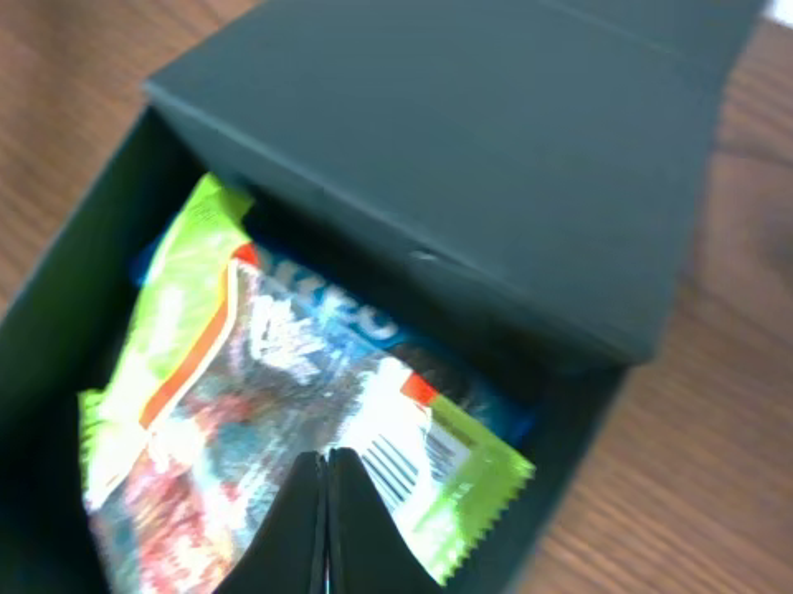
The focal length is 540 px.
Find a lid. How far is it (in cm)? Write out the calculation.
Pixel: (494, 124)
Edges: (212, 38), (701, 184)
Size in pixels = sqrt((701 - 212)^2 + (184 - 38)^2) = 510 px
True size: about 20.9 cm
Distance from the camera = focal length * true size / size in pixels = 540 * 20.9 / 510 = 22.1 cm
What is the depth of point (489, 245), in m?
0.180
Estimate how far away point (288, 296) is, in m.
0.198
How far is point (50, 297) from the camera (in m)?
0.212
